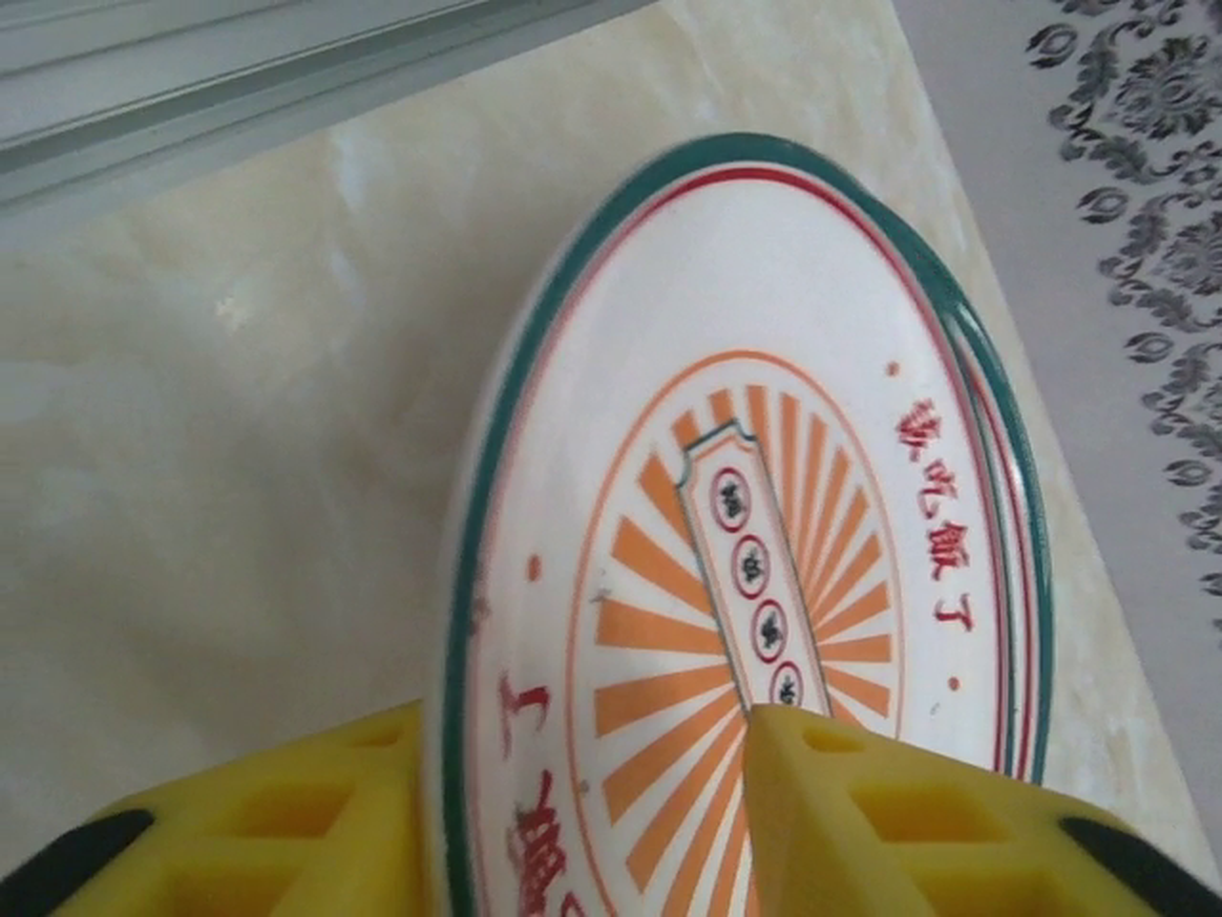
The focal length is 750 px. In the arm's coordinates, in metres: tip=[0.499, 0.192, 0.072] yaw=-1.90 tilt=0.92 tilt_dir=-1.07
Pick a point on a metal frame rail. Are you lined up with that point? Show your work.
Metal frame rail: pixel (231, 98)
Spot straight below the gripper: (405, 696)
Gap right in the image ≈ -0.037 m
Gap up in the image ≈ 0.103 m
Image right, in the arm's axes = (cos(yaw), sin(yaw)) = (cos(-1.90), sin(-1.90)) = (-0.323, -0.946)
Image up, in the arm's axes = (-sin(yaw), cos(yaw)) = (0.946, -0.323)
Move = gap right × image right + gap up × image up = -0.037 × (-0.323, -0.946) + 0.103 × (0.946, -0.323) = (0.109, 0.002) m
Target = tip + move = (0.499, 0.192) + (0.109, 0.002) = (0.608, 0.194) m
Distance to move = √(0.109² + 0.002²) = 0.109 m
Lined up (within 0.02 m)? 0.109 ≥ 0.02, so no
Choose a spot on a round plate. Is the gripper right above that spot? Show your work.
Round plate: pixel (764, 480)
Spot straight below the gripper: (405, 696)
Gap right in the image ≈ 0.056 m
Gap up in the image ≈ 0.041 m
Image right, in the arm's axes = (cos(yaw), sin(yaw)) = (cos(-1.90), sin(-1.90)) = (-0.323, -0.946)
Image up, in the arm's axes = (-sin(yaw), cos(yaw)) = (0.946, -0.323)
Move = gap right × image right + gap up × image up = 0.056 × (-0.323, -0.946) + 0.041 × (0.946, -0.323) = (0.021, -0.066) m
Target = tip + move = (0.499, 0.192) + (0.021, -0.066) = (0.520, 0.126) m
Distance to move = √(0.021² + (-0.066)²) = 0.069 m
Lined up (within 0.02 m)? 0.069 ≥ 0.02, so no
